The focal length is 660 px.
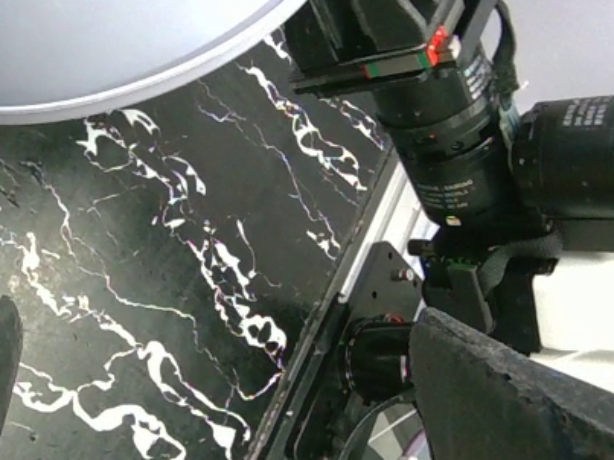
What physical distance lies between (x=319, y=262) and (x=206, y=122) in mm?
142

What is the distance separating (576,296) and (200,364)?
0.735ft

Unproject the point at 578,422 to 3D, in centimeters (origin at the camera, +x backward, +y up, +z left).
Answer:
(-8.5, -2.4, -3.3)

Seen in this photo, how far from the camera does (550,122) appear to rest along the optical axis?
31.5cm

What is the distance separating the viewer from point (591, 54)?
58.4 centimetres

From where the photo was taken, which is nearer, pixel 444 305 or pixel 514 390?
pixel 514 390

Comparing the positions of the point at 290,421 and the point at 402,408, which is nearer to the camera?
the point at 290,421

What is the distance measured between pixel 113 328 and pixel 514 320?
224 millimetres

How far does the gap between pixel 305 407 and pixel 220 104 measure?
22.7cm

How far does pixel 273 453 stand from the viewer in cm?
46.0

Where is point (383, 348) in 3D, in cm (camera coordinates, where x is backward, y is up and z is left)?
(-48.7, -8.5, -5.3)

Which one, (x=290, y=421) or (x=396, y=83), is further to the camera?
(x=290, y=421)

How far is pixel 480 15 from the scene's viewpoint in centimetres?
29.6

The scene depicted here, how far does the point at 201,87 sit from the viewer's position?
1.488 feet

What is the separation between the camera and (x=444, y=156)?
333 millimetres

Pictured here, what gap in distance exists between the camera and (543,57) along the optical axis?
1.971ft

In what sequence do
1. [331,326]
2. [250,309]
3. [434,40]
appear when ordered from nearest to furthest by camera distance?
[434,40]
[250,309]
[331,326]

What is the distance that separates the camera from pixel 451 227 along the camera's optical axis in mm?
361

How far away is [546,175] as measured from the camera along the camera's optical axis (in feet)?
1.028

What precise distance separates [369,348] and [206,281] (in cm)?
13.7

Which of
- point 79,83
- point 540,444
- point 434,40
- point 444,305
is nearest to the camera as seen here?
point 540,444

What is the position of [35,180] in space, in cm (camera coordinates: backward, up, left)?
(-35.8, 2.8, 15.4)

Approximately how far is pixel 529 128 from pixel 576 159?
27mm
